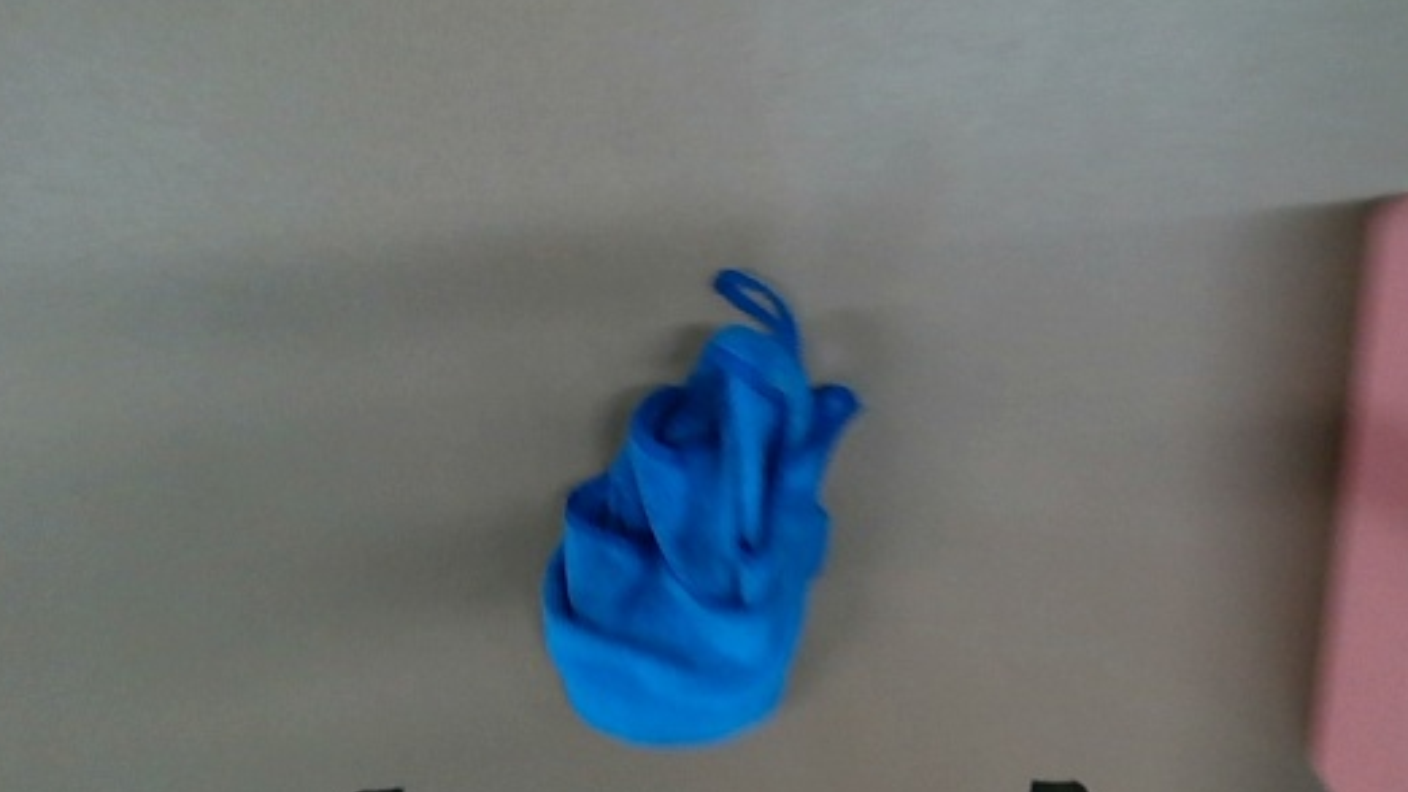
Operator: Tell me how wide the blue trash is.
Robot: 0.081 m
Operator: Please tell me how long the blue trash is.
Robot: 0.158 m
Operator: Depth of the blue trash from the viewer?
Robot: 0.319 m
